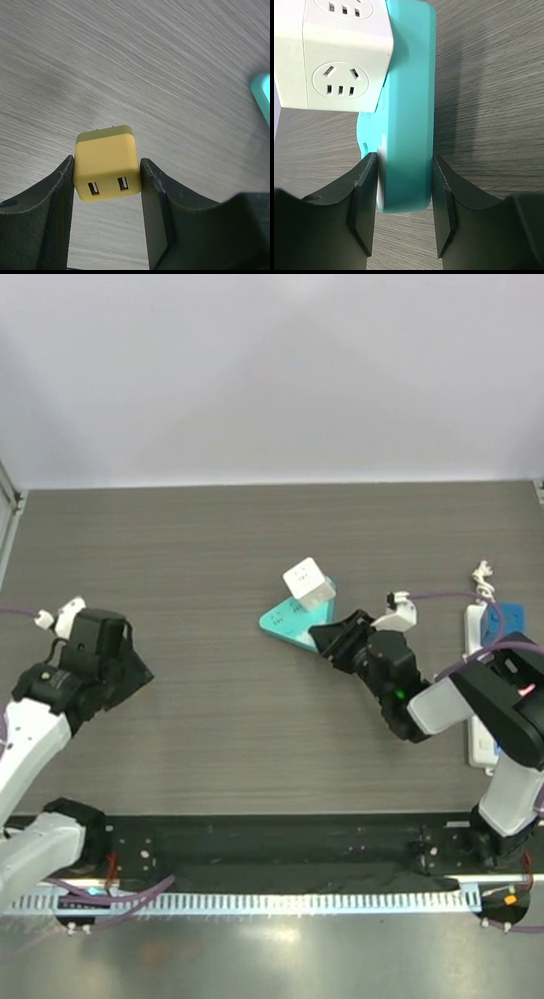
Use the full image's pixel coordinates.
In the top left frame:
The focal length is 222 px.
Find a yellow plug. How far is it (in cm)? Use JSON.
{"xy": [106, 168], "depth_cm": 12.8}
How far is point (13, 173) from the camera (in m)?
0.232
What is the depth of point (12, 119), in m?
0.218
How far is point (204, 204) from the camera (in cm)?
7.2
